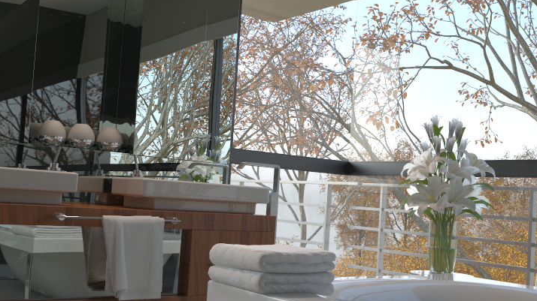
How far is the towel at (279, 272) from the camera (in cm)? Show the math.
Opposite edges: (209, 271), (333, 274)
Real span ≈ 41.2 cm
Span in the image = √((333 - 209)² + (274 - 271)²) = 124 px
Focal length ≈ 670 px
Distance = focal length × real span / span in the image = 670 × 41.2 / 124 = 222.6 cm
